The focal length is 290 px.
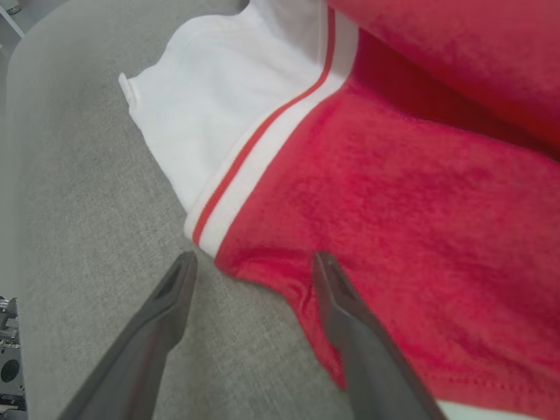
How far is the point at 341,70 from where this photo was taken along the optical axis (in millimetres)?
134

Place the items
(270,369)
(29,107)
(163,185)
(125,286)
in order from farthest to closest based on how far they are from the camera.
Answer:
(29,107)
(163,185)
(125,286)
(270,369)

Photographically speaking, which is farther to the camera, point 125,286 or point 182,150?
point 182,150

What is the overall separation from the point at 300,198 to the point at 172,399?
0.270 feet

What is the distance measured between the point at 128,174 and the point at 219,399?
4.57 inches

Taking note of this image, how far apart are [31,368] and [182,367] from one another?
7.2cm

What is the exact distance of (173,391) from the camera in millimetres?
90

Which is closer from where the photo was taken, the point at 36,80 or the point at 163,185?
the point at 163,185

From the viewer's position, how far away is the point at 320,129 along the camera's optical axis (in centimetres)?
11.6

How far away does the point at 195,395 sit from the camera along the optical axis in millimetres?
89

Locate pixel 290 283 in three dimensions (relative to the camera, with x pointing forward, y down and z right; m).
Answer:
(0.099, 0.025, 0.003)

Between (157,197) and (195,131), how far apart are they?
0.038 m

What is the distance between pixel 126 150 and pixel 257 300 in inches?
4.52

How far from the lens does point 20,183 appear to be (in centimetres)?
16.0

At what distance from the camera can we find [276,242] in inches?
4.01

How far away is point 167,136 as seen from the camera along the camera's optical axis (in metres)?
0.146

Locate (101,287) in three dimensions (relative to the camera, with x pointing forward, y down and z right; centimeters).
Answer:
(11.6, 3.4, -7.9)

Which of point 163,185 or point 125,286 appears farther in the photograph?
point 163,185

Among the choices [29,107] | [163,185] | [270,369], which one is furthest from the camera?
[29,107]

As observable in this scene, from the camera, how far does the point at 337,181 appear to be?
107 millimetres

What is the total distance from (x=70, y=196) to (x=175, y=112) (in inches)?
2.92

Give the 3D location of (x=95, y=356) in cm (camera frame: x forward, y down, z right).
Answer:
(10.1, 5.8, -7.3)

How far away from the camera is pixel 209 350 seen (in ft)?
0.313
